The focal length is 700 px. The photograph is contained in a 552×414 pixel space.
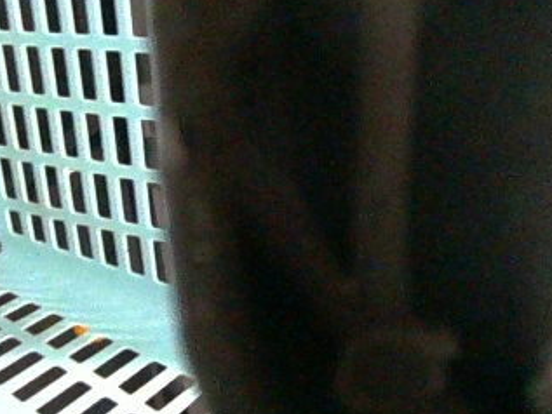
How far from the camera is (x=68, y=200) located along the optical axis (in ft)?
1.026

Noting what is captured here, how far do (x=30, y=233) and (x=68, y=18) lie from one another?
0.356 feet

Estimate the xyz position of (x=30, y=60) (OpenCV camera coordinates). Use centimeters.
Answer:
(-10.9, -6.5, 30.7)

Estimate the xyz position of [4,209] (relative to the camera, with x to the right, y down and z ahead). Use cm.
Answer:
(-13.3, 0.1, 33.7)

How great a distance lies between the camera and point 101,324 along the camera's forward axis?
0.978 ft

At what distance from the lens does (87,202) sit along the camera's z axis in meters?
0.309

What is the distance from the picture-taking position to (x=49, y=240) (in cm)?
32.8

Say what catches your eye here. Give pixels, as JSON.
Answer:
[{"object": "handle", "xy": [397, 216]}]

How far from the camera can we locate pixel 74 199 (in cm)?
31.2

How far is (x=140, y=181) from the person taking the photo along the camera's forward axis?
0.297 m

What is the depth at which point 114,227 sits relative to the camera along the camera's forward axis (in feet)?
1.012

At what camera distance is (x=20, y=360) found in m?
0.284
